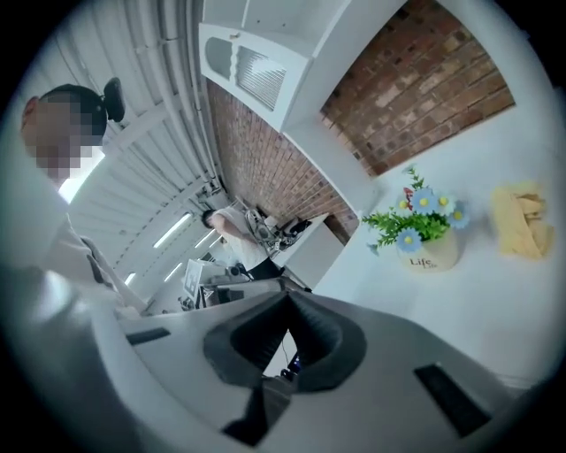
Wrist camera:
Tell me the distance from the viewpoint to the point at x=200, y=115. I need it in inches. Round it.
about 45 in
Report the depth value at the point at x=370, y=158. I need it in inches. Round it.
about 23 in
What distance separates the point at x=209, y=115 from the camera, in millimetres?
about 1300 mm
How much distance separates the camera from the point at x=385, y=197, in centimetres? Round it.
about 53 cm
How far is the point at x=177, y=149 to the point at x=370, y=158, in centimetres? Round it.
about 262 cm
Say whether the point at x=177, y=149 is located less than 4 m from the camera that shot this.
yes
